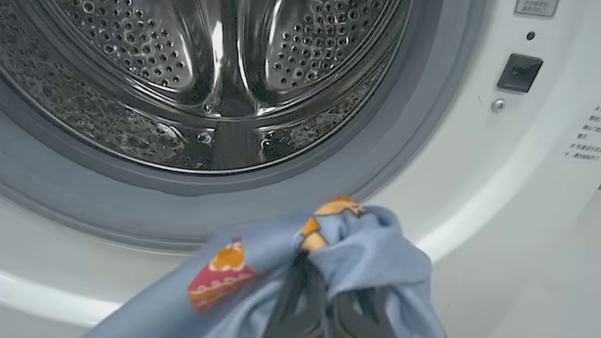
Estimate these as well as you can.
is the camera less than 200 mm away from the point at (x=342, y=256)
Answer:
yes
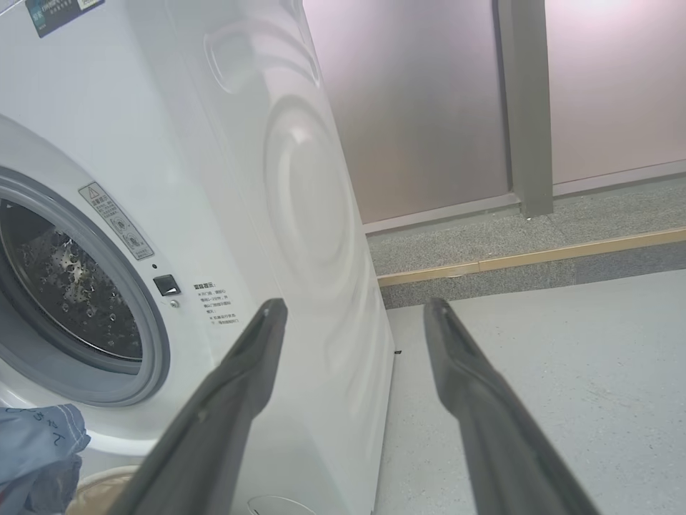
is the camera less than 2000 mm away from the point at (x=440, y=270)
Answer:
yes
